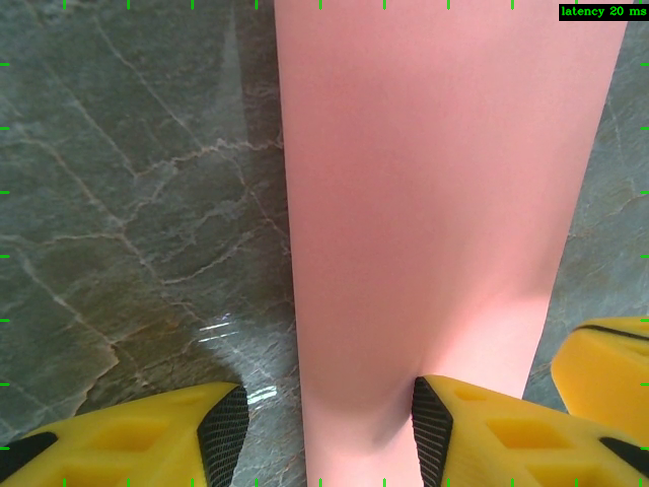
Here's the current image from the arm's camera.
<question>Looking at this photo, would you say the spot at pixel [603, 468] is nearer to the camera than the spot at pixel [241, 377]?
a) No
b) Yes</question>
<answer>b) Yes</answer>
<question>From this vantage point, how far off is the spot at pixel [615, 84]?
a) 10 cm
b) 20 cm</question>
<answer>a) 10 cm</answer>
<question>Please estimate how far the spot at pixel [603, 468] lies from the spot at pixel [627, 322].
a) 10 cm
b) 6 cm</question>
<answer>b) 6 cm</answer>
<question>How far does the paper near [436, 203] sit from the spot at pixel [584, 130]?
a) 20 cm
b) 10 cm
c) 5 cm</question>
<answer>c) 5 cm</answer>
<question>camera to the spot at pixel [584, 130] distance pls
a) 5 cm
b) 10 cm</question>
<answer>b) 10 cm</answer>
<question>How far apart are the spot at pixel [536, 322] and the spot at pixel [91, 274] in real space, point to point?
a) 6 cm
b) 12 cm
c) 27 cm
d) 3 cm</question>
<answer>b) 12 cm</answer>
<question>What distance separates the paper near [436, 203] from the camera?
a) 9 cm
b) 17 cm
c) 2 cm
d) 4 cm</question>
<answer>a) 9 cm</answer>
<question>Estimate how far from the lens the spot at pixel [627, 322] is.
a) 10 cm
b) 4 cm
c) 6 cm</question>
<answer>a) 10 cm</answer>
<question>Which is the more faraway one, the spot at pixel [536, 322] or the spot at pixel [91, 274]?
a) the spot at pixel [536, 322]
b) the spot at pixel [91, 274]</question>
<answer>a) the spot at pixel [536, 322]</answer>
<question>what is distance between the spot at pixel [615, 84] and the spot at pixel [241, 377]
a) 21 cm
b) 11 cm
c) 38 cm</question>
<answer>b) 11 cm</answer>
